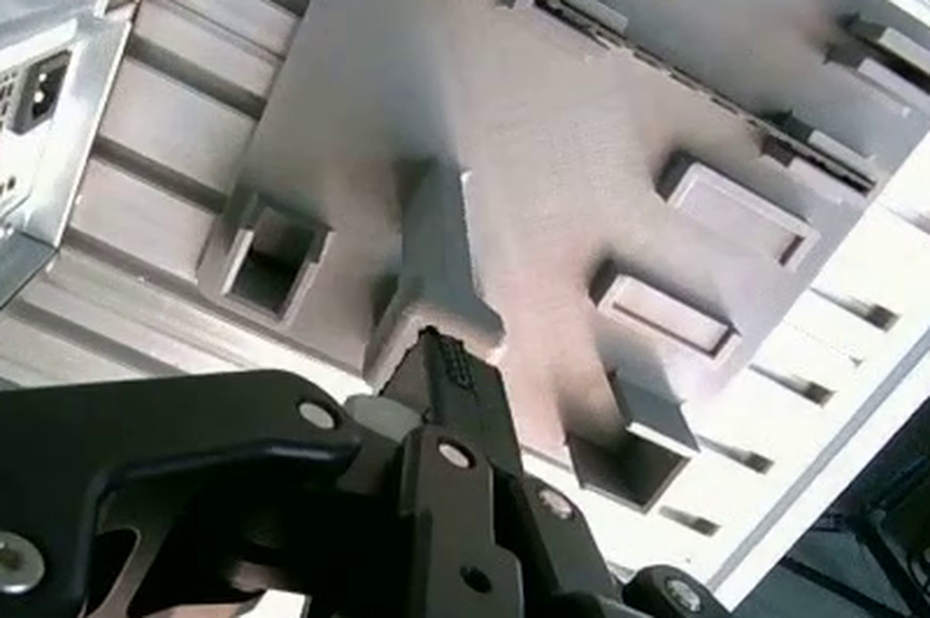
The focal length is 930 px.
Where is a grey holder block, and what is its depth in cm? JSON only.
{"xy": [721, 205], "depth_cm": 33.5}
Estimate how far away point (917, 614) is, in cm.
110.1
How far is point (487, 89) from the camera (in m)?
0.327
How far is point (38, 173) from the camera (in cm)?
33.8
